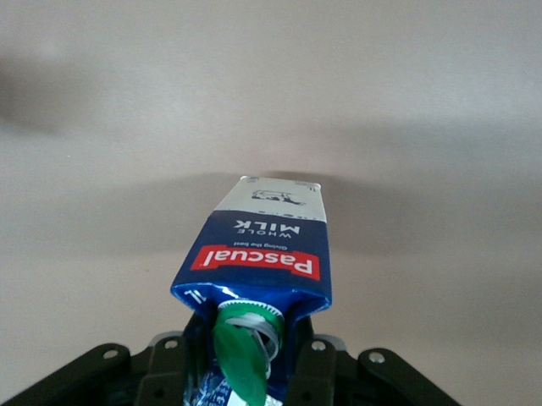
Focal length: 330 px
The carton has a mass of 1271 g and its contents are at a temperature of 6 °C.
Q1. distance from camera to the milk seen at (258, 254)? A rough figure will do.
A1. 15 cm

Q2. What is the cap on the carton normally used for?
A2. It closes the carton and is opened to pour out the contents.

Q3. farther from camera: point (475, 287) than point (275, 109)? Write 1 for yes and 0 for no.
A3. 1

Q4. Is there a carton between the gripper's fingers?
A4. Yes, the gripper's fingers are on either side of a carton.

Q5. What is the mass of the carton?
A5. 1271 g

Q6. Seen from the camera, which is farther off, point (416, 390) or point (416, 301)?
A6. point (416, 301)

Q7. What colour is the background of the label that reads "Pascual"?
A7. Red

